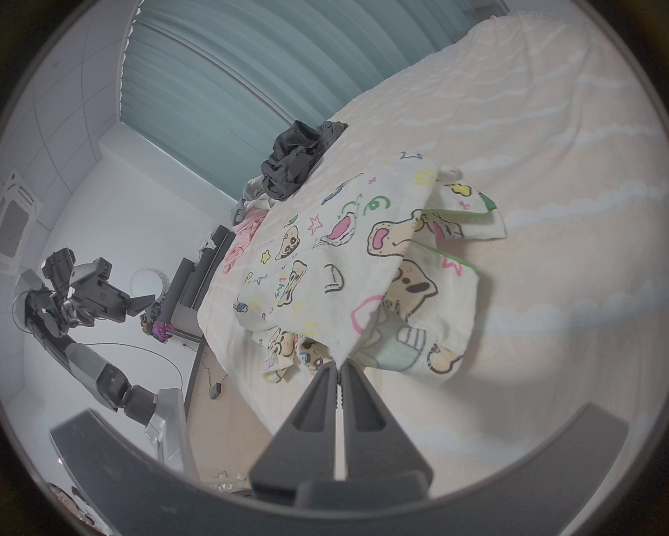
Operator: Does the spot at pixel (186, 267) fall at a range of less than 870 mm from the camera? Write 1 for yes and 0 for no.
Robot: 0
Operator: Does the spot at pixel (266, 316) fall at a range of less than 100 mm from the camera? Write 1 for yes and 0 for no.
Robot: 0
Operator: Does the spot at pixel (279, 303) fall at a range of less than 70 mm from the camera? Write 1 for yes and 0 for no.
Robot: 0
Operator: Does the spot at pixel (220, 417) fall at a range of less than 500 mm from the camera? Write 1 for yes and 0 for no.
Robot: 0
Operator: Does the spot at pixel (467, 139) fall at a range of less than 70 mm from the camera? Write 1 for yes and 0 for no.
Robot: 0
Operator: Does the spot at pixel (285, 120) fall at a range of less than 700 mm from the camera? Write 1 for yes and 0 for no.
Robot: 0
